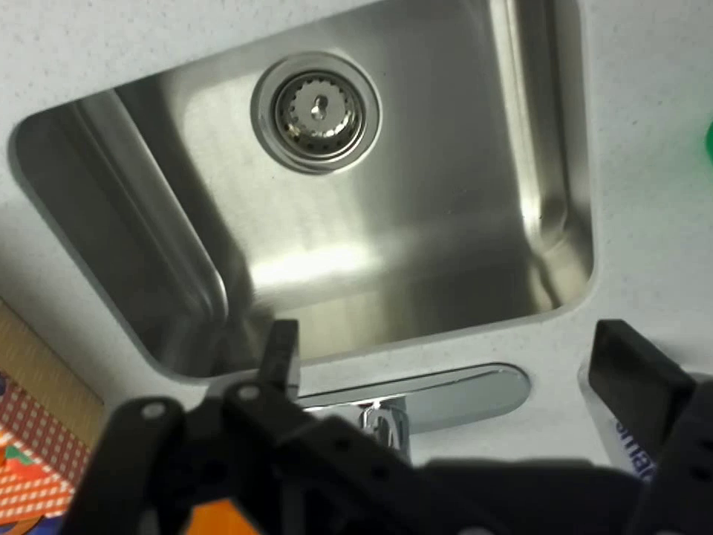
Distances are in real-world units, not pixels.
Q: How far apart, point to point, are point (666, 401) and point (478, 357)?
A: roughly 34.3 cm
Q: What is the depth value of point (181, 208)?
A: Point (181, 208) sits about 54.0 cm away.
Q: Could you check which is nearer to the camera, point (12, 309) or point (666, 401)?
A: Point (666, 401) sits closer.
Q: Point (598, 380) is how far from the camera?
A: Roughly 15.9 cm.
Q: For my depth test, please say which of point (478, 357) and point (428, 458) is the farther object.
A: That's point (428, 458).
